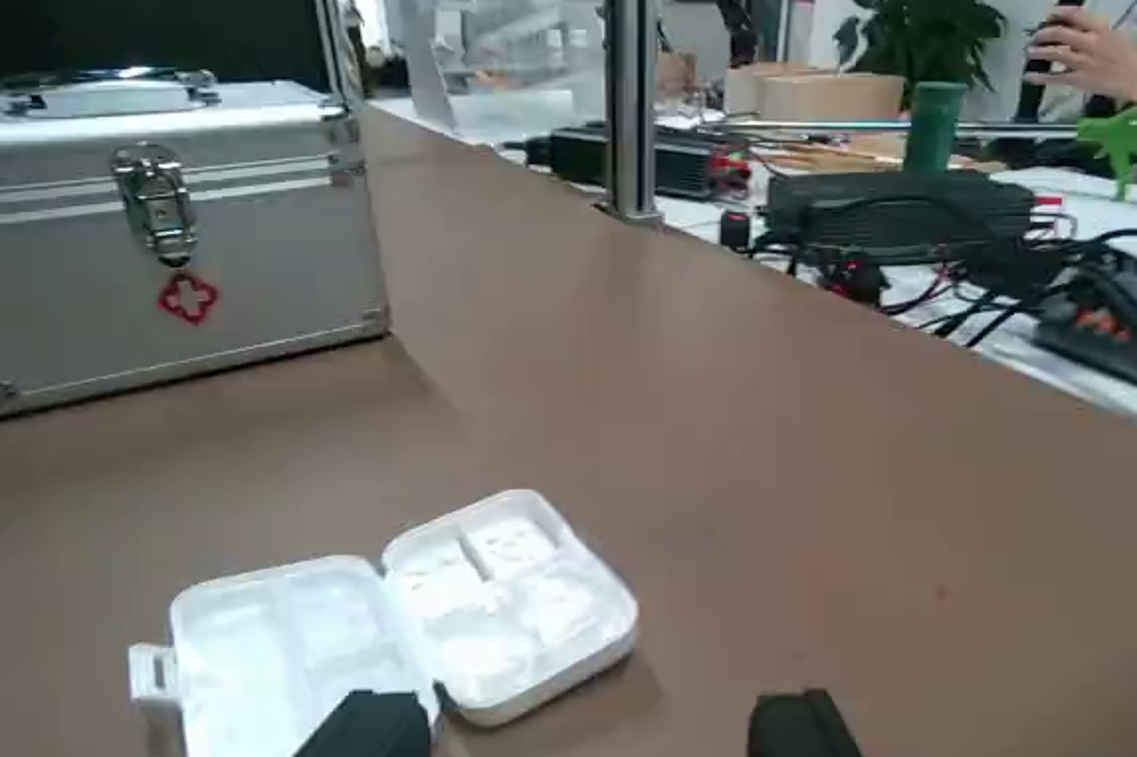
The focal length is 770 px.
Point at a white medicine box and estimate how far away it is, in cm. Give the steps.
Position in the image: (397, 637)
Opposite edges: (179, 705), (613, 574)
Size in pixels = √((613 - 179)² + (705 - 574)²) = 453 px
Physical size ≈ 15.4 cm
Depth = focal length × physical size / size in pixels = 770 × 15.4 / 453 = 26.2 cm
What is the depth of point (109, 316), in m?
0.453
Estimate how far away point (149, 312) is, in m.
0.464
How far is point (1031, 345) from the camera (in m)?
0.584
